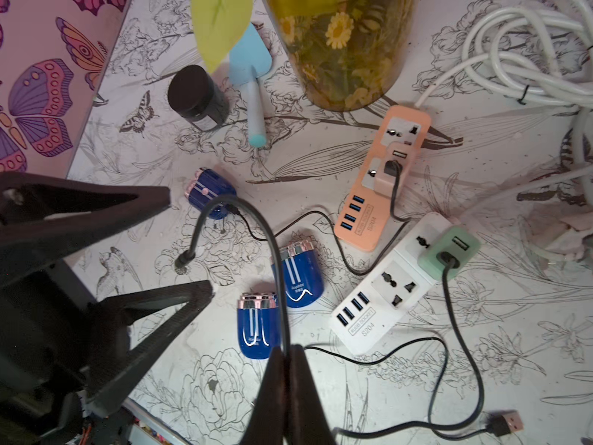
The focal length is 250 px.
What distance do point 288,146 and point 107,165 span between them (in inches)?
14.01

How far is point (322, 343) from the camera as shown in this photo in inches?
11.87

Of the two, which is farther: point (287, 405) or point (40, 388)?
point (40, 388)

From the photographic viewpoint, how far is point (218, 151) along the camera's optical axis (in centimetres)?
38.8

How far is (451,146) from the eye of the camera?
299 mm

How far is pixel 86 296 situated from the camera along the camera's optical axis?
157 millimetres

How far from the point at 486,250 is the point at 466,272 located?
0.099ft

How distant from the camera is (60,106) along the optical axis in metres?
0.512

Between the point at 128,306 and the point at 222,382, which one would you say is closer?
the point at 128,306

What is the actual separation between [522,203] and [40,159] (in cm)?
81.7

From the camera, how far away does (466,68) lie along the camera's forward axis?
11.85 inches

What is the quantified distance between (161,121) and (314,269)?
36.9 cm

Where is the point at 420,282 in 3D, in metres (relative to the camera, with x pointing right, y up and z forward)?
(0.123, -0.055, 0.257)

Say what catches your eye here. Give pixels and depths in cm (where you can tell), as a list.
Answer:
- blue trowel [250,58]: 38.3 cm
- green adapter [449,251]: 21.3 cm
- black jar [195,97]: 33.9 cm
- black charging cable [233,209]
- orange power strip [384,180]: 23.6 cm

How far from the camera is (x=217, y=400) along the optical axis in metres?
0.324

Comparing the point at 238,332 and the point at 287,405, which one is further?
the point at 238,332

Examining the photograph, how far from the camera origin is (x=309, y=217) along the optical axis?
0.331 metres

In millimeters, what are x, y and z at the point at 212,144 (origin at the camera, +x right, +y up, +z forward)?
(-135, 117, 393)
